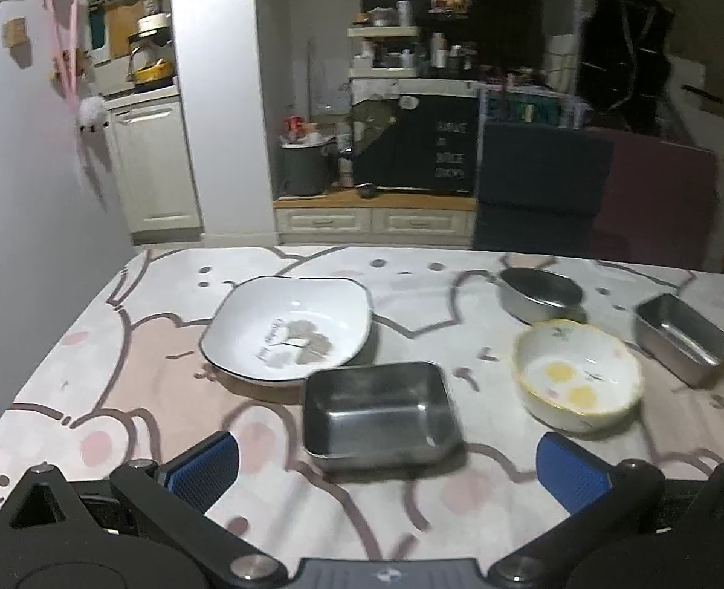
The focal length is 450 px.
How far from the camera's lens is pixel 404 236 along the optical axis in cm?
231.2

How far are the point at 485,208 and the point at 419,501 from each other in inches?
42.77

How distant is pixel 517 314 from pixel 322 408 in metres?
0.284

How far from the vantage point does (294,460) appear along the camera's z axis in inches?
15.68

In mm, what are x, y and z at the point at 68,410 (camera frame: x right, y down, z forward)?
(-356, 131, 448)

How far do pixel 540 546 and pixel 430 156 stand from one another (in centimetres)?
222.4

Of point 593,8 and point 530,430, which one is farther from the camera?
point 593,8

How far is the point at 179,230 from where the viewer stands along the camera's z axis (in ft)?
8.074

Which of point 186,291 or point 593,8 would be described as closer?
point 186,291

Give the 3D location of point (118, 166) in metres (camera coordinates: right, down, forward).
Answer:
(-1.395, -0.753, 2.256)

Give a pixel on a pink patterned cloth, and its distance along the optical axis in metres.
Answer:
[147, 410], 0.452 metres

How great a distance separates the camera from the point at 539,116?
1893mm

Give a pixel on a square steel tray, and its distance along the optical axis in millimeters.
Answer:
(380,414), 442 millimeters

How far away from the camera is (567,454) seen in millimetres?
112

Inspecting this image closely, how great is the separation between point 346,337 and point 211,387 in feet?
0.562

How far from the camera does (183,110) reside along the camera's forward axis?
6.742 ft

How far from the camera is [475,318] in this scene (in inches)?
22.36

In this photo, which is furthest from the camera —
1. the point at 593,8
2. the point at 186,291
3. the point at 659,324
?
the point at 593,8

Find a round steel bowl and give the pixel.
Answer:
[540,293]

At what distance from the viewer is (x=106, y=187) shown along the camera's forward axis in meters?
1.066

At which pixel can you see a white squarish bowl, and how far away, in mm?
(289,329), 563 mm
